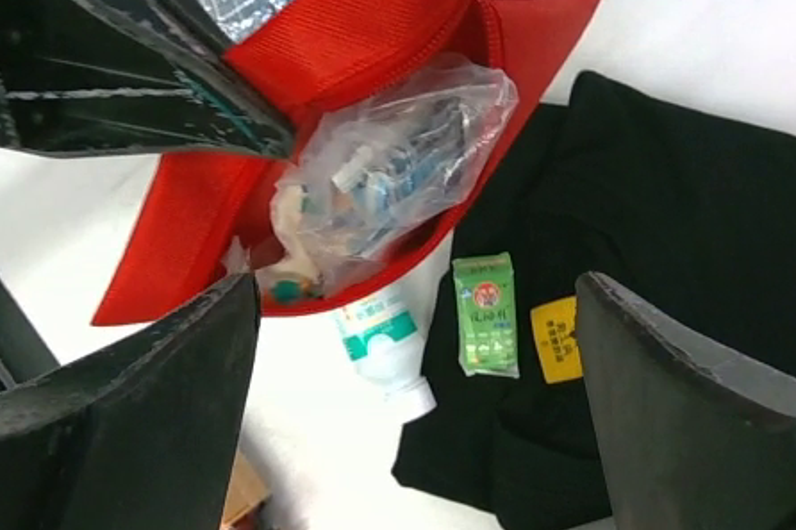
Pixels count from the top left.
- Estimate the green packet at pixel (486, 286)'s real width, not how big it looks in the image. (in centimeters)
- Approximately 3.2 centimetres.
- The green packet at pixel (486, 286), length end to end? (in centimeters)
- around 6.8 centimetres
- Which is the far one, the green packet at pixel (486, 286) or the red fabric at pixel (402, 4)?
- I think the green packet.
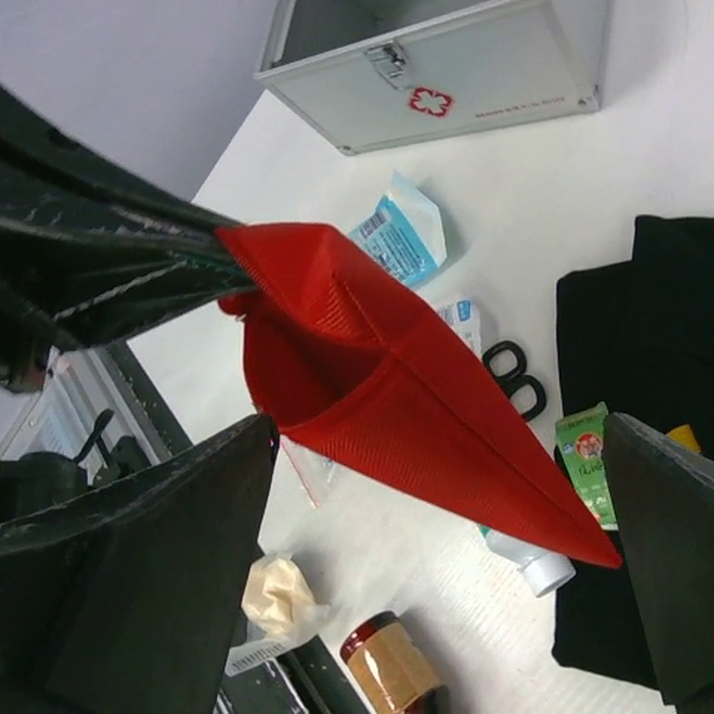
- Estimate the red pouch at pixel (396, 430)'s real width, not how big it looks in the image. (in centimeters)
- Approximately 4.9 centimetres.
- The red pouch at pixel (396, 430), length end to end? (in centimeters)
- around 15.4 centimetres
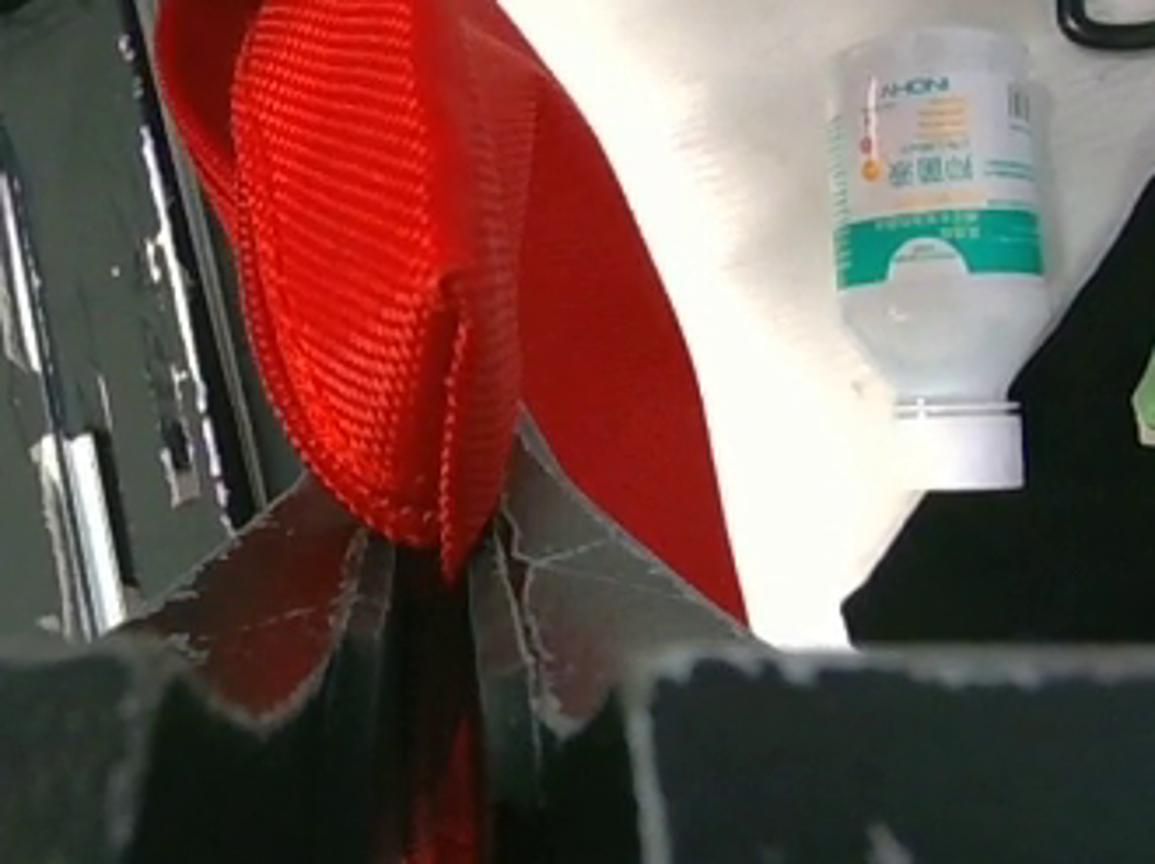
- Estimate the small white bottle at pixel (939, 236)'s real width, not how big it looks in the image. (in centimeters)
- Approximately 4.3 centimetres.
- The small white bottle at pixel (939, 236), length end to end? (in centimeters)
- around 9.9 centimetres
